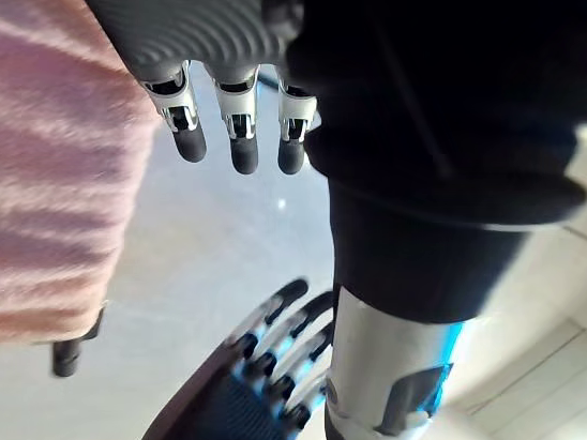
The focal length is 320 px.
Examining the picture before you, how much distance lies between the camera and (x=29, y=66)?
4.42 inches

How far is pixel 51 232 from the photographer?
15.0 cm

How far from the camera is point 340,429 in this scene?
0.140 metres

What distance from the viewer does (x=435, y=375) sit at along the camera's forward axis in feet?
0.329

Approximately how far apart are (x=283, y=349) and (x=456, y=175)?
5.99 inches

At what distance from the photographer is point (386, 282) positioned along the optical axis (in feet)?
0.266

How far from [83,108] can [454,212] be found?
139mm

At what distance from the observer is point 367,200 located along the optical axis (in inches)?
2.71

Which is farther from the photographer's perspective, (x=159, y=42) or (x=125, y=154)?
(x=125, y=154)

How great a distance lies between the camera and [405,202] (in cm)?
6.3

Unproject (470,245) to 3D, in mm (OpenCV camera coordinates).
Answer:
(37, 5, 66)

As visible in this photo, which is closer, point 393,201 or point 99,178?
point 393,201

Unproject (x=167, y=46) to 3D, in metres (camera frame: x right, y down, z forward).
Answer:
(-0.027, -0.038, 0.070)

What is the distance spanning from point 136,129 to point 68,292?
9.6 cm

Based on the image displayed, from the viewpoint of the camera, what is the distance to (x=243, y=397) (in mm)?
159

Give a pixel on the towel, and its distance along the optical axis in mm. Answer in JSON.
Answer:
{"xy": [28, 164], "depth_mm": 131}

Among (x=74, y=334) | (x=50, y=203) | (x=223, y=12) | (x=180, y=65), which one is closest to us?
(x=223, y=12)

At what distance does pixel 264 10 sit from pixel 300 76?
0.013 metres
